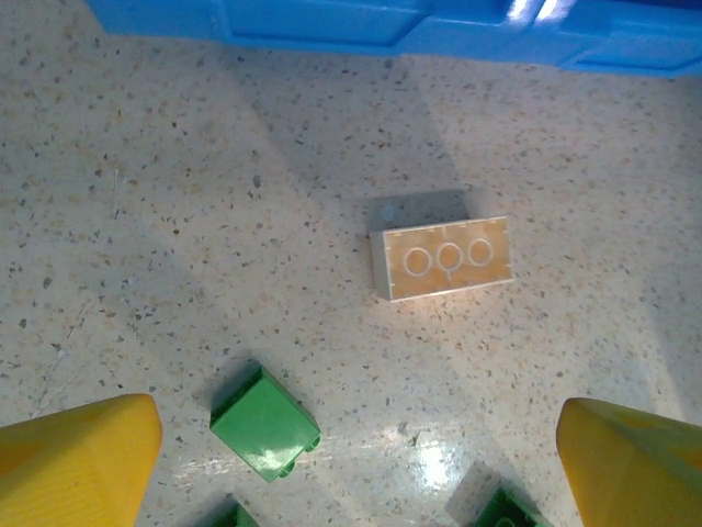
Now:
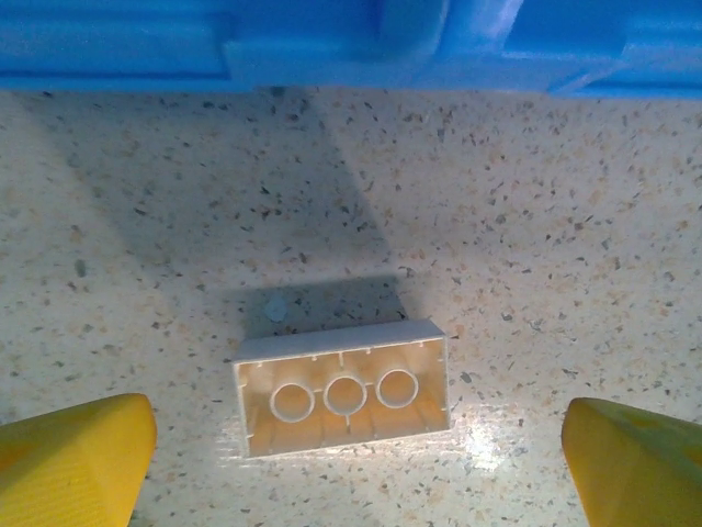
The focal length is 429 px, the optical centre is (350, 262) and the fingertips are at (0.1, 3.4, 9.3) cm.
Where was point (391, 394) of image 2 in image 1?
[476, 257]
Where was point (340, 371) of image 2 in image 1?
[446, 240]
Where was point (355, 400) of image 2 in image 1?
[455, 260]
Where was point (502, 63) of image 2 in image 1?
[551, 38]
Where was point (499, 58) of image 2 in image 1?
[552, 34]
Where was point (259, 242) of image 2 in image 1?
[377, 165]
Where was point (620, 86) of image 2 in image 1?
[595, 63]
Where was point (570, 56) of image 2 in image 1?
[585, 36]
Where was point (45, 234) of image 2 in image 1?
[233, 156]
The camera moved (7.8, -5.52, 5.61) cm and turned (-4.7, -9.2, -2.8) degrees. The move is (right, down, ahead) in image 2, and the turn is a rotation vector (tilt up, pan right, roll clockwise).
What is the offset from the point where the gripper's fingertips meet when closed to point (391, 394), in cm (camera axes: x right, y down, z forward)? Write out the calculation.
Same point in image 1: (476, 257)
Lens distortion: small
Corrected for the turn = (476, 257) rotated by (4.7, 9.2, 2.8) degrees = (557, 229)
Shift in x = 557 - 391 = 166 px
Pixels from centre = 557 - 350 = 207 px
Depth = (focal length * move right - pixels from centre * move ahead) / shift = (429 * 7.8 - 207 * 5.61) / 166 = (3346.2 - 1161.27) / 166 = 2184.93 / 166 = 13.2 cm
Right of the camera = (x - centre x) * depth / focal length = (391 - 350) * 13.2 / 429 = 1.3 cm
Down from the camera = (y - centre y) * depth / focal length = (394 - 262) * 13.2 / 429 = 4.1 cm
From the fingertips = (right, down, depth) - fingertips = (1.3, 4.1, 13.2) - (0.1, 3.4, 9.3) = (1.2, 0.7, 3.9) cm
Would the fingertips close on that exact spot? no
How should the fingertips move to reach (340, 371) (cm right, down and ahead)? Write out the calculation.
Same point in image 1: (446, 240)
Lens distortion: small
Corrected for the turn = (446, 240) rotated by (4.7, 9.2, 2.8) degrees = (525, 209)
Shift in x = 525 - 340 = 185 px
Pixels from centre = 525 - 350 = 175 px
Depth = (focal length * move right - pixels from centre * move ahead) / shift = (429 * 7.8 - 175 * 5.61) / 185 = (3346.2 - 981.75) / 185 = 2364.45 / 185 = 12.8 cm
Right of the camera = (x - centre x) * depth / focal length = (340 - 350) * 12.8 / 429 = -0.3 cm
Down from the camera = (y - centre y) * depth / focal length = (371 - 262) * 12.8 / 429 = 3.3 cm
From the fingertips = (right, down, depth) - fingertips = (-0.3, 3.3, 12.8) - (0.1, 3.4, 9.3) = (-0.4, -0.1, 3.5) cm
Would the fingertips close on that exact spot? no
